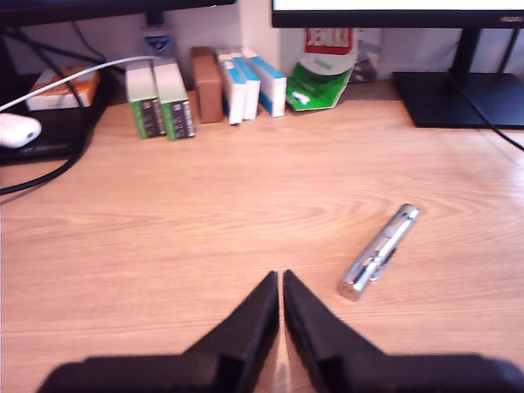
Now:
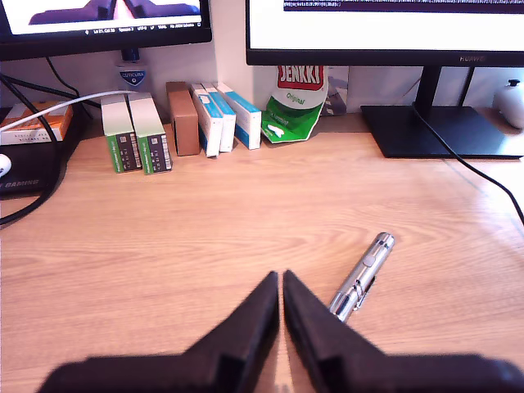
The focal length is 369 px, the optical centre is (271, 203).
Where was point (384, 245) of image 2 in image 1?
[407, 216]
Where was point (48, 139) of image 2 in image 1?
[76, 105]
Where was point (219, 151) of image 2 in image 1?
[243, 119]
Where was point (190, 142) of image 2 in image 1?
[213, 109]
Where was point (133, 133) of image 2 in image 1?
[156, 99]
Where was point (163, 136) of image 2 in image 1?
[185, 102]
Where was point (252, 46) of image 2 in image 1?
[277, 7]
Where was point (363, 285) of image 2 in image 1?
[383, 256]
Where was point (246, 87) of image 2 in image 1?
[272, 52]
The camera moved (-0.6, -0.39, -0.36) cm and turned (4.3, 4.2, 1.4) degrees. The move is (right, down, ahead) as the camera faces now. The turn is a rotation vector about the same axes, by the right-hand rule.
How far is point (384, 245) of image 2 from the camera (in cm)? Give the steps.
Same point in image 1: (407, 216)
Lens distortion: small
Without the rotation = (407, 216) rotated by (-4.3, -4.2, -1.4) degrees = (378, 240)
Shift in x = 378 - 384 = -6 px, too small to triangulate
Estimated depth ≈ 32.6 cm
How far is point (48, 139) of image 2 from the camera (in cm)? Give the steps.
Same point in image 1: (76, 105)
Lens distortion: small
Without the rotation = (76, 105) rotated by (-4.3, -4.2, -1.4) degrees = (42, 136)
Shift in x = 42 - 48 = -6 px, too small to triangulate
Estimated depth ≈ 46.6 cm
